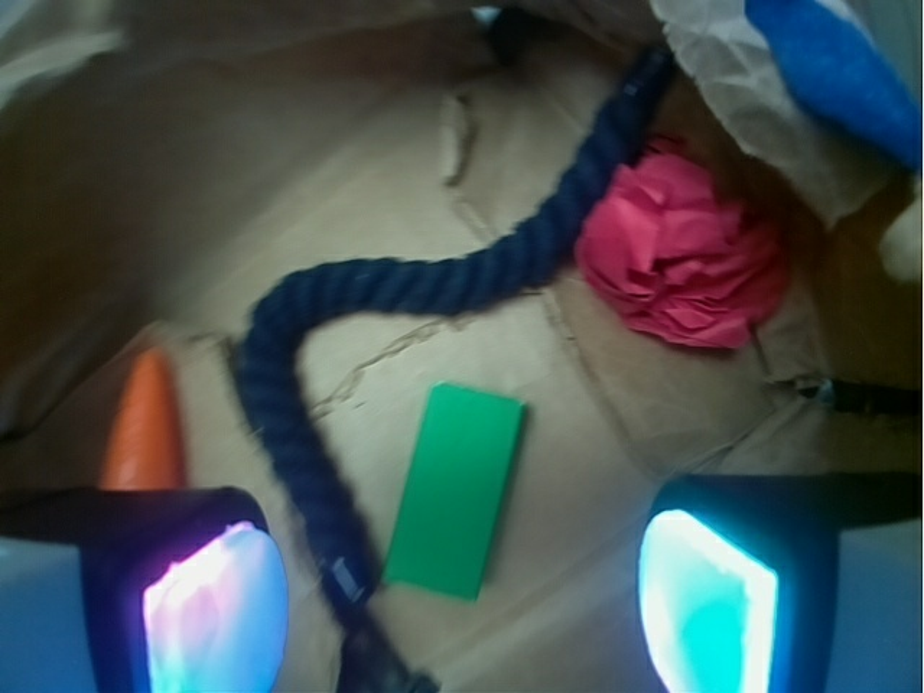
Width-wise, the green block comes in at three centimetres.
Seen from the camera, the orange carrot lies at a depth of sixteen centimetres.
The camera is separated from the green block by fourteen centimetres.
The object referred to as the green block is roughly six centimetres long.
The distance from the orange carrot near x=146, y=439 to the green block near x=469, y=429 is eleven centimetres.
